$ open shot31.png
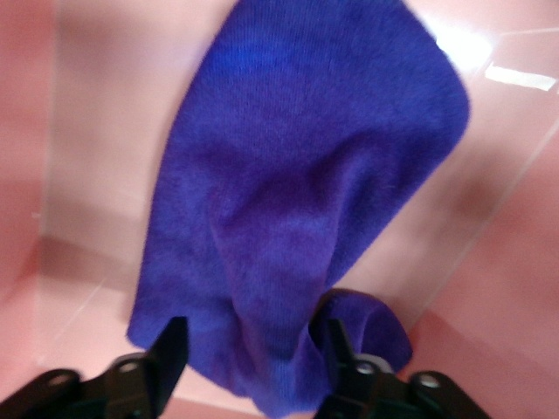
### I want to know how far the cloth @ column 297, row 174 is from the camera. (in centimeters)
About 15.4 centimetres.

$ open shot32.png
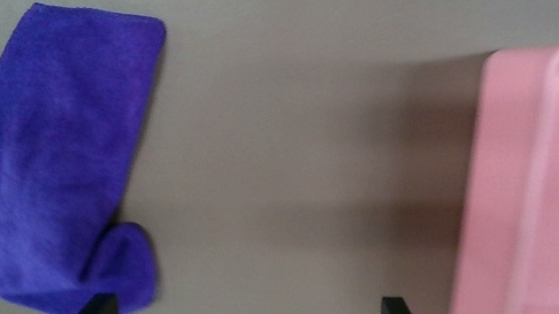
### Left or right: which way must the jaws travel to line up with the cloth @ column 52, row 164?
Left.

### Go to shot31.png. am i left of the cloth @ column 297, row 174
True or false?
True.

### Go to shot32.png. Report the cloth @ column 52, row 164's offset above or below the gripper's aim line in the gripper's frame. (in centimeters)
Up by 2.6 centimetres.

